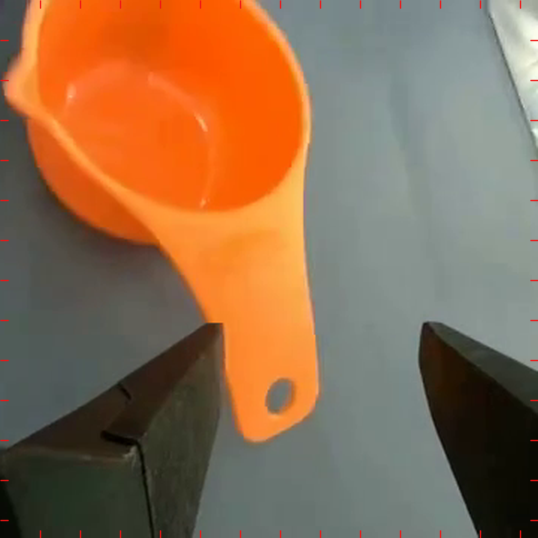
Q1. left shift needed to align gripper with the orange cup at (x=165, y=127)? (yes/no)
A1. Yes

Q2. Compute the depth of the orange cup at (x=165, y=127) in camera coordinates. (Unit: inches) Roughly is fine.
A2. 7 inches

